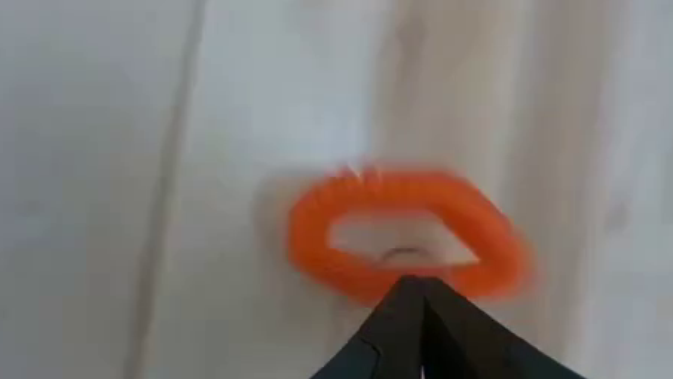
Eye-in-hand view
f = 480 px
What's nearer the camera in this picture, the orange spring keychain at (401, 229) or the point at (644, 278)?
the orange spring keychain at (401, 229)
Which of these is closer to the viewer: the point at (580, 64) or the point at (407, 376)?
the point at (407, 376)
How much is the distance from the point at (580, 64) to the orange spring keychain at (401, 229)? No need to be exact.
approx. 8 cm
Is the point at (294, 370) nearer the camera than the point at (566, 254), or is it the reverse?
the point at (294, 370)
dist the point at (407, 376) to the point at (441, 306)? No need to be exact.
approx. 3 cm
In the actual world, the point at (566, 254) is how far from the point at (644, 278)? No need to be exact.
approx. 4 cm
